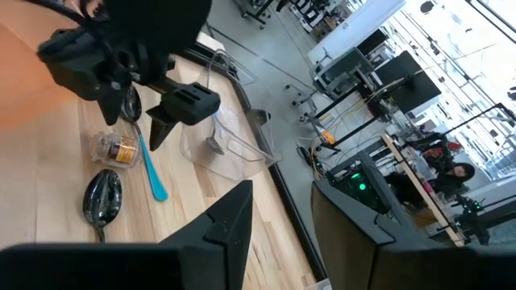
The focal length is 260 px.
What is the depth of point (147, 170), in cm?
39.0
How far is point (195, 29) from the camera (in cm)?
18.6
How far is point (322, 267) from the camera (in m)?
0.55
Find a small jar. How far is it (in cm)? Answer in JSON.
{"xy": [115, 148], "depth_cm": 33.2}
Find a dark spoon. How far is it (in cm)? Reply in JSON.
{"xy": [102, 194], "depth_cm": 30.1}
